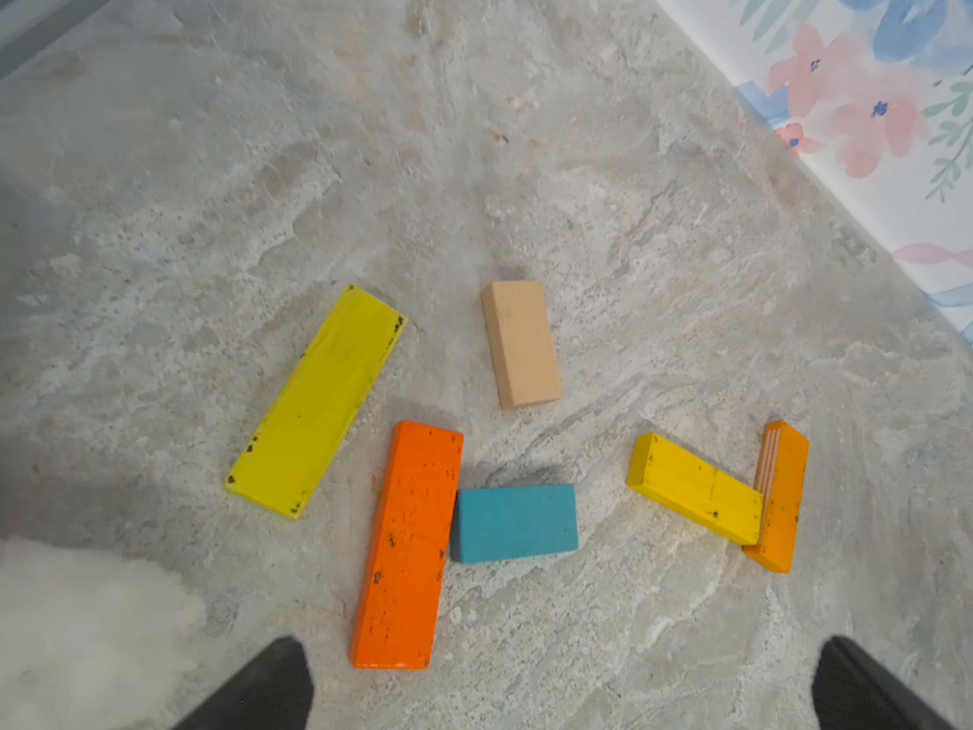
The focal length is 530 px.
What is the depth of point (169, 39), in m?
0.227
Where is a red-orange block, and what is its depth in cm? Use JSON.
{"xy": [394, 616], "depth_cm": 20.7}
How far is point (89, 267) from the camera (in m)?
0.195
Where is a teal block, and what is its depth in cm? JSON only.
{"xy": [510, 523], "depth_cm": 24.0}
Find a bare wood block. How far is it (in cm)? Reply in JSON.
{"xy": [515, 309], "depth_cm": 26.6}
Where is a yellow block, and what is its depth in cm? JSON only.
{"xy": [283, 461], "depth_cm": 20.0}
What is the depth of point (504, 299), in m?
0.265
